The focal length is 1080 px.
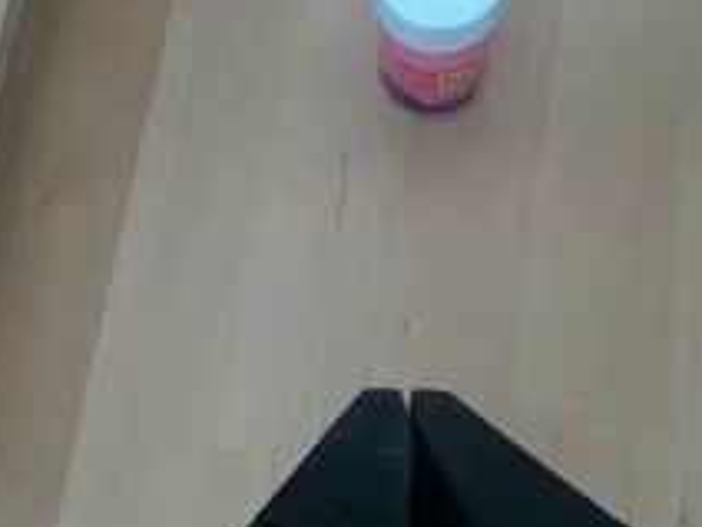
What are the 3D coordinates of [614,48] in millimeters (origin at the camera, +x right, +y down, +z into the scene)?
(94, -77, 389)

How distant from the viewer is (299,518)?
0.243ft

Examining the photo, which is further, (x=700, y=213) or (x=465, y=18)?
(x=700, y=213)

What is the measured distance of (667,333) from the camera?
0.365m

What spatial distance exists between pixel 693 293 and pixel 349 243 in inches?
4.65

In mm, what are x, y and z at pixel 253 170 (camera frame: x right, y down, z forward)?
(-35, -33, 384)

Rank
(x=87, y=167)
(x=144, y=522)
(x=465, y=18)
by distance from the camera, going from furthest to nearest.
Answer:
1. (x=87, y=167)
2. (x=144, y=522)
3. (x=465, y=18)

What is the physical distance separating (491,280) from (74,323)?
14.6 cm

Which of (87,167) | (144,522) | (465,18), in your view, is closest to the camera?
(465,18)

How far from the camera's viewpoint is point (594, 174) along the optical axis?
0.378 m

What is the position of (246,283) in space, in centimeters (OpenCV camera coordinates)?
(-3.7, 0.7, 37.5)

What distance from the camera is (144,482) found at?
1.186 feet

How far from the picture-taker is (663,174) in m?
0.377

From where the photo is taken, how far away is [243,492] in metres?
0.359

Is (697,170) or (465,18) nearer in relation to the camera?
(465,18)

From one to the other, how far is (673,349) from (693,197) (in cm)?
5.4

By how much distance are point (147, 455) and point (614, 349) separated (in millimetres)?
162

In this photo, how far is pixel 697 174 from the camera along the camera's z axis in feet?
1.236

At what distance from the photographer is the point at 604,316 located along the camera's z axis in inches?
14.45

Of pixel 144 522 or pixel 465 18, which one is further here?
pixel 144 522

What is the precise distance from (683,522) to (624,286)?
0.260ft

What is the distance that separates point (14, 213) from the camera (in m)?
0.384

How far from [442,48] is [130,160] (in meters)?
0.127
